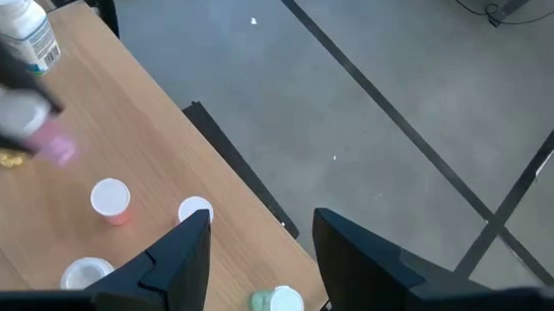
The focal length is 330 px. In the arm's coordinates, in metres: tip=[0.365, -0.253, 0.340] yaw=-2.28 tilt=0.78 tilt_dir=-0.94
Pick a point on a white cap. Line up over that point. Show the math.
White cap: at (286, 301)
Where the gripper would land: (197, 272)
Offset right in the image ≈ 0.060 m
Offset up in the image ≈ -0.024 m
Image right, in the arm's axes = (cos(yaw), sin(yaw)) = (cos(-2.28), sin(-2.28)) = (-0.651, -0.759)
Image up, in the arm's axes = (-sin(yaw), cos(yaw)) = (0.759, -0.651)
Move = offset right * image right + offset up * image up = 0.060 * (-0.651, -0.759) + (-0.024) * (0.759, -0.651) = (-0.057, -0.030) m
Goal = tip + move = (0.365, -0.253) + (-0.057, -0.030) = (0.308, -0.283) m
Distance to move = sqrt((-0.057)^2 + (-0.030)^2) = 0.064 m
Already lined up (within 0.02 m)? 0.064 >= 0.02, so no
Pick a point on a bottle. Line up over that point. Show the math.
Bottle: at (13, 14)
Where the gripper would land: (197, 272)
Offset right in the image ≈ -0.161 m
Offset up in the image ≈ 0.180 m
Image right, in the arm's axes = (cos(yaw), sin(yaw)) = (cos(-2.28), sin(-2.28)) = (-0.651, -0.759)
Image up, in the arm's axes = (-sin(yaw), cos(yaw)) = (0.759, -0.651)
Move = offset right * image right + offset up * image up = -0.161 * (-0.651, -0.759) + 0.180 * (0.759, -0.651) = (0.241, 0.005) m
Goal = tip + move = (0.365, -0.253) + (0.241, 0.005) = (0.606, -0.248) m
Distance to move = sqrt(0.241^2 + 0.005^2) = 0.241 m
Already lined up (within 0.02 m)? 0.241 >= 0.02, so no
